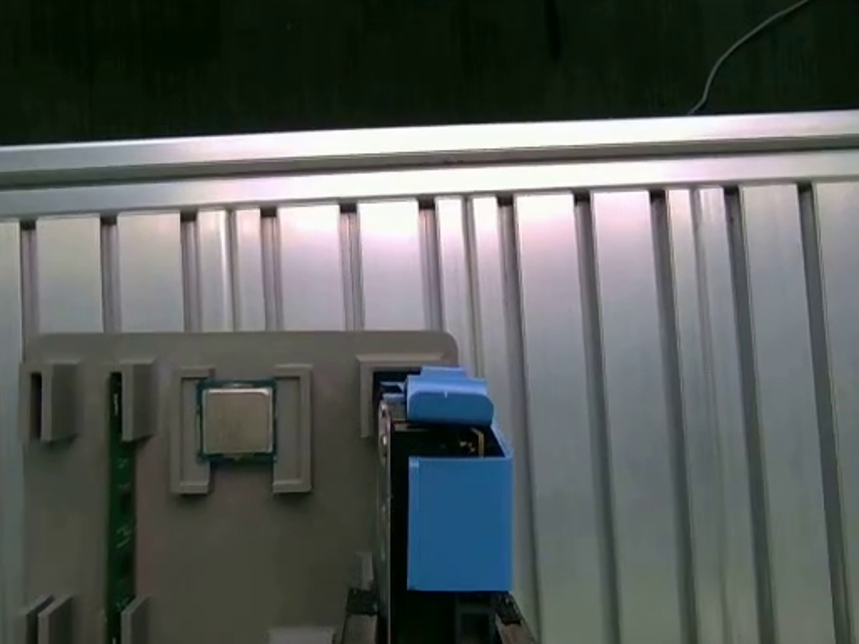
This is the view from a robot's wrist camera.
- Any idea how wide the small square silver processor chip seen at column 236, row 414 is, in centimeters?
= 3.3
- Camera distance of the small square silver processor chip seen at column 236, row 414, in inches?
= 11.7
